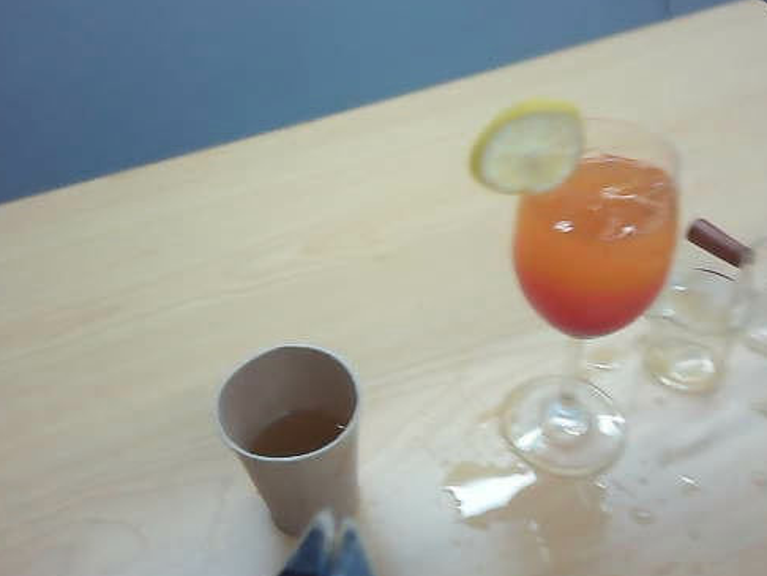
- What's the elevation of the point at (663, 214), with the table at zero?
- 18 cm
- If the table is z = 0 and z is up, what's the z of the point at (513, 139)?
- 21 cm
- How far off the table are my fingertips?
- 29 cm
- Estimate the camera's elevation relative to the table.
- 38 cm
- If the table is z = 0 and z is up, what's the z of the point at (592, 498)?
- 0 cm
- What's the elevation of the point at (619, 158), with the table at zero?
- 19 cm
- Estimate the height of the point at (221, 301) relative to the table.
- 0 cm
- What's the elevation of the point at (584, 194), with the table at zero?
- 19 cm
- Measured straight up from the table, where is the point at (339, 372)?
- 9 cm
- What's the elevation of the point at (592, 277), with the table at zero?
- 16 cm
